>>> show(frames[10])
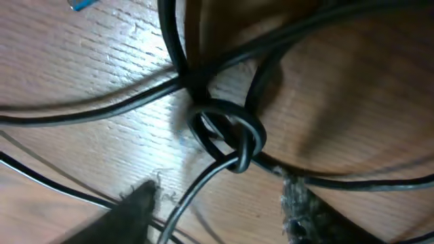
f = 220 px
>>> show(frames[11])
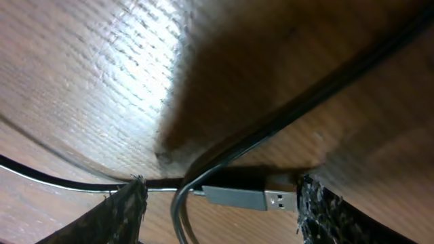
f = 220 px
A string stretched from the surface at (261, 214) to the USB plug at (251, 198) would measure 3 cm.
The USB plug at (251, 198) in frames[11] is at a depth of 9 cm.
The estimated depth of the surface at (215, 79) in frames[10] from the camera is 8 cm.
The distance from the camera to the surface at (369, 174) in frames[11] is 8 cm.
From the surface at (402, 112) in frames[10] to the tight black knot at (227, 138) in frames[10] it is 7 cm.
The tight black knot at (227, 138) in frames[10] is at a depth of 10 cm.
